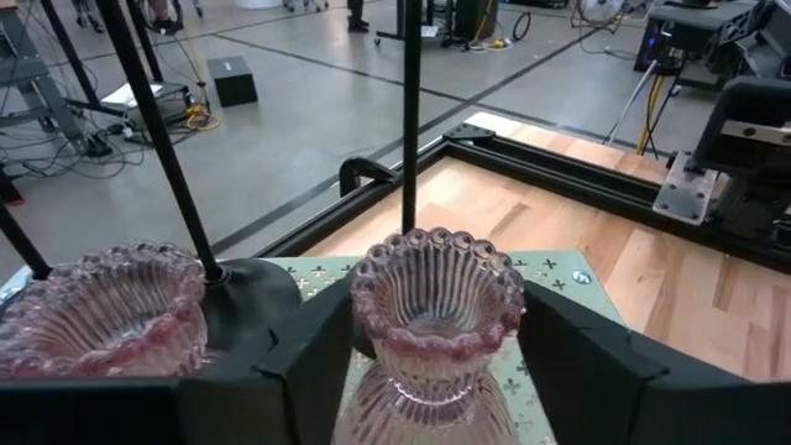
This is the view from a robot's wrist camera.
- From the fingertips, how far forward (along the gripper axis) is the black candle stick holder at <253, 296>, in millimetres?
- 59 millimetres.
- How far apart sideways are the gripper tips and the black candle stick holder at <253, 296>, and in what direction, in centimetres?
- Left 7.5 centimetres.
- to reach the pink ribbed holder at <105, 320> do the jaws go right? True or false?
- False.
